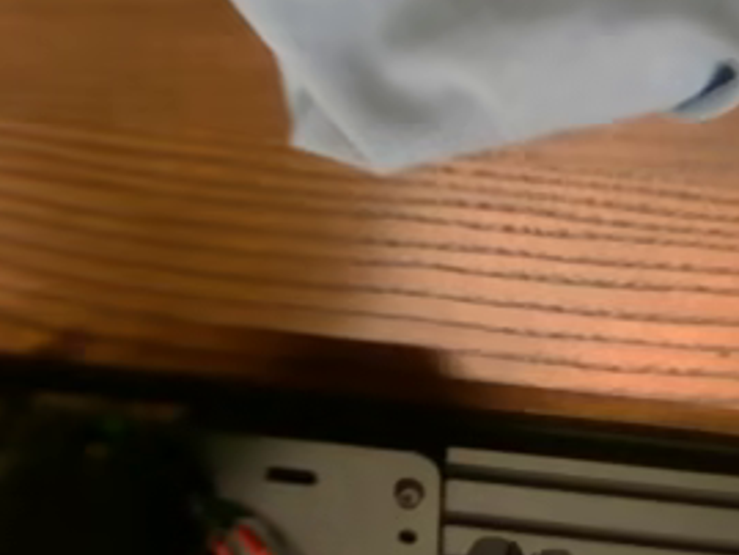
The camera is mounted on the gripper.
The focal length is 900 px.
measured depth of the spot at pixel [561, 59]: 205 millimetres
measured distance the spot at pixel [155, 303] to the spot at pixel [234, 174]: 55 millimetres
depth reading for the spot at pixel [234, 174]: 261 millimetres
distance camera to the spot at pixel [155, 303]: 290 millimetres
the spot at pixel [281, 53] distance from lens: 226 millimetres
estimated depth of the spot at pixel [223, 394]: 304 millimetres
real distance the spot at pixel [204, 251] to the spot at pixel [561, 59]: 125 millimetres
the spot at pixel [281, 53] distance from the spot at pixel [660, 482]: 164 millimetres
